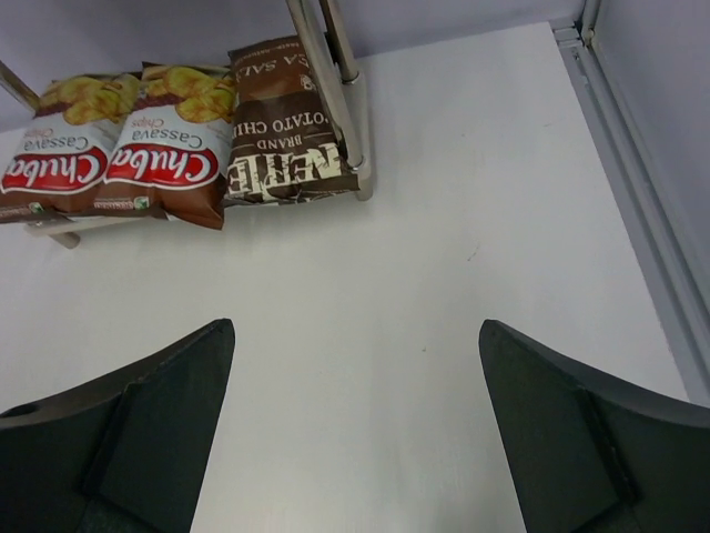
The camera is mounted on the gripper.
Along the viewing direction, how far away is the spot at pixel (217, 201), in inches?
Approx. 19.9 in

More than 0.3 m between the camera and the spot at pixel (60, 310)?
Yes

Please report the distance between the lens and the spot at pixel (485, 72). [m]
Approx. 0.654 m

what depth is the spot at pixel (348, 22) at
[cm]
Approx. 68.9 cm

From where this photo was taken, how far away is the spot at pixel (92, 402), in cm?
Approx. 7.9 cm

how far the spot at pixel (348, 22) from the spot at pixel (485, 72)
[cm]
Approx. 23.2 cm

